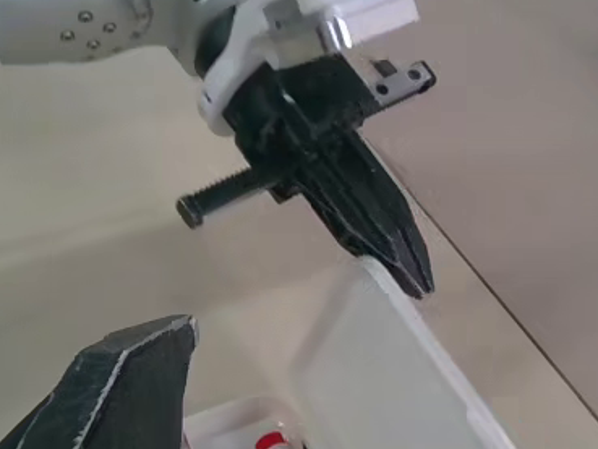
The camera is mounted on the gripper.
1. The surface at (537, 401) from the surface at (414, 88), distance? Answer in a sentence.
The direct distance between the surface at (537, 401) and the surface at (414, 88) works out to 6.8in.
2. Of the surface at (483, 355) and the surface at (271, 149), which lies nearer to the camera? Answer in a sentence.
Of the surface at (483, 355) and the surface at (271, 149), the lower depth value goes to the surface at (271, 149).
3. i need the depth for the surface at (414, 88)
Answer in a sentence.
In this image, the depth of the surface at (414, 88) is roughly 10.9in.
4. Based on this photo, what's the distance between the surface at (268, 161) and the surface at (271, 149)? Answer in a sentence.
distance from the surface at (268, 161) to the surface at (271, 149) is roughly 0.2in
